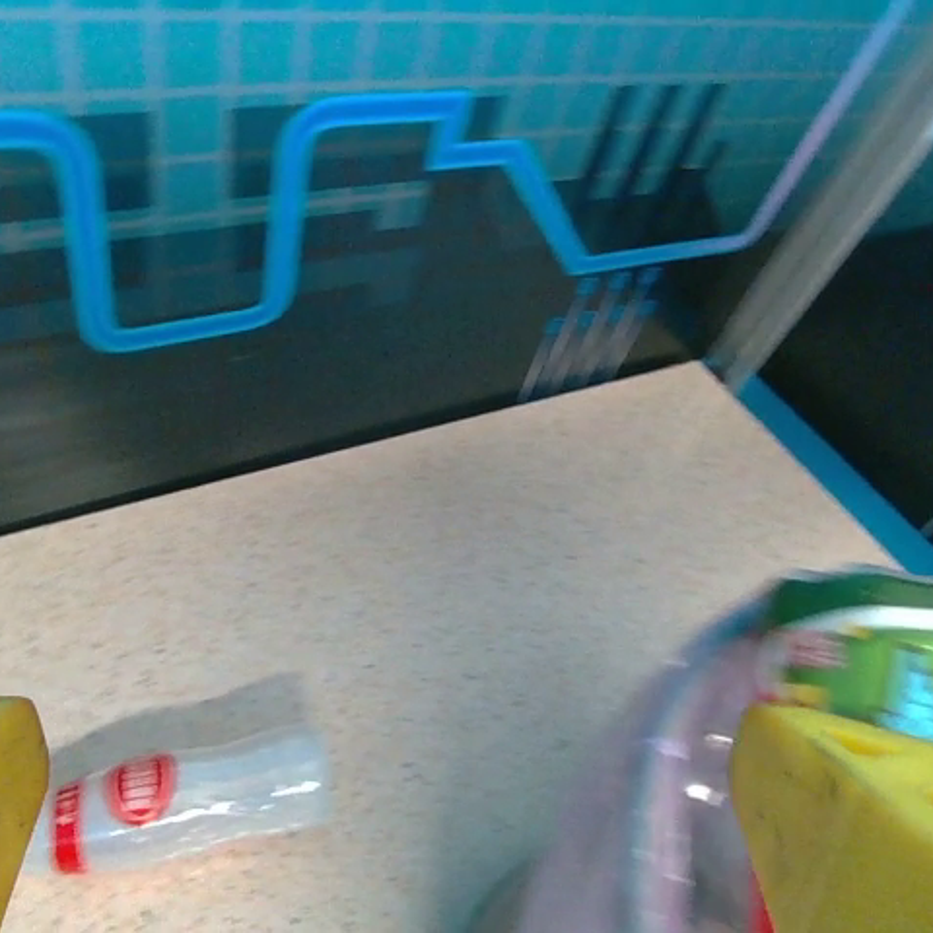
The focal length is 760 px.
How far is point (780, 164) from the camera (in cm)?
63.1
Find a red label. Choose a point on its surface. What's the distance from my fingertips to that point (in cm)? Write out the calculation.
Where the fingertips would meet: at (385, 743), depth ≈ 9.3 cm
Red label: at (138, 786), depth ≈ 39.2 cm
Ahead = object depth − fingertip depth = 39.2 − 9.3 = 29.9 cm
Right of the fingertips ≈ -12.4 cm
Down from the fingertips ≈ 13.3 cm
Straight-line distance = √(ahead² + right² + down²) = √(29.9² + (-12.4)² + 13.3²) = 35.0 cm
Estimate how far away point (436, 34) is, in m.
0.406
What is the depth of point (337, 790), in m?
0.460
